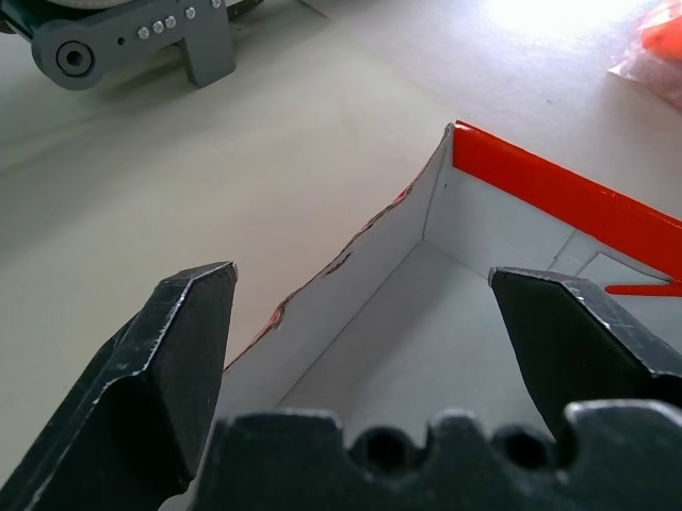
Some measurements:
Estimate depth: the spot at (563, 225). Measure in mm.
180

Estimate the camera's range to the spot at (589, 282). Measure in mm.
76

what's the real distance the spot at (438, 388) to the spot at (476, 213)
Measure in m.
0.086

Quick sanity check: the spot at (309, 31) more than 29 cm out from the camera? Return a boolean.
True

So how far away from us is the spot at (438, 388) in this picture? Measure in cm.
19.7

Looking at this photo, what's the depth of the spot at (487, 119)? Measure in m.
0.324

